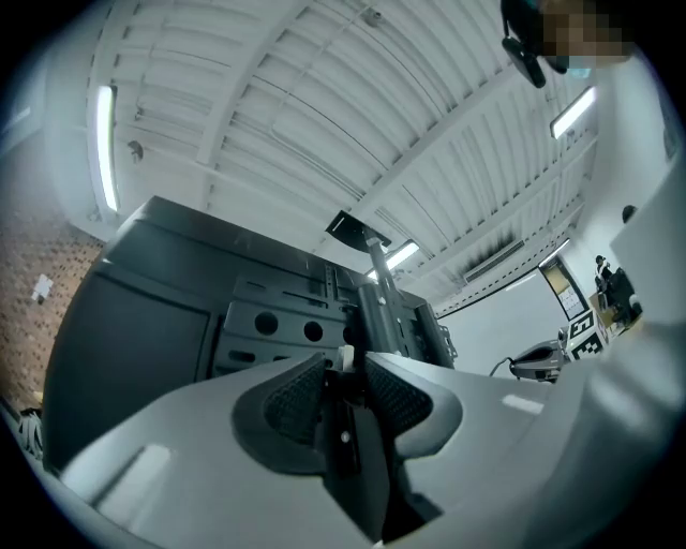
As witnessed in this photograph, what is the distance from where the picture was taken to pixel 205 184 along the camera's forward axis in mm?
1143

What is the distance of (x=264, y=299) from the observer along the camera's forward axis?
0.205 meters

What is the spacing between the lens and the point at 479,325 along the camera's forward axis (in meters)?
1.062

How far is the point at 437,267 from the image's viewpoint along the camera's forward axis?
249.8 cm

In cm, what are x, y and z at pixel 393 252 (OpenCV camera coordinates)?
(60.1, -24.0, 177.9)

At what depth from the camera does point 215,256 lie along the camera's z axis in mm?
278

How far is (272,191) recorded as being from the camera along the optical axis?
4.825ft

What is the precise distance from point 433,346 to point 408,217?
1880 mm

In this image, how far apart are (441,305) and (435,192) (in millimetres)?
3767

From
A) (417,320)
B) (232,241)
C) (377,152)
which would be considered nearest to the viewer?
(232,241)

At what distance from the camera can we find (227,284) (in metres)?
0.262

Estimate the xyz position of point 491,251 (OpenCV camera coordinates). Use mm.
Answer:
(3034, -449, 2562)

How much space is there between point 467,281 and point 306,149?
3.491 m

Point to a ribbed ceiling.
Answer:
(322, 85)

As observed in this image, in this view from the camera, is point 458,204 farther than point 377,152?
Yes

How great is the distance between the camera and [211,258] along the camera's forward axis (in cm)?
26.9

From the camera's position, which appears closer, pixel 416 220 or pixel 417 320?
pixel 417 320

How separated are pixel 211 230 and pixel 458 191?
7.615ft
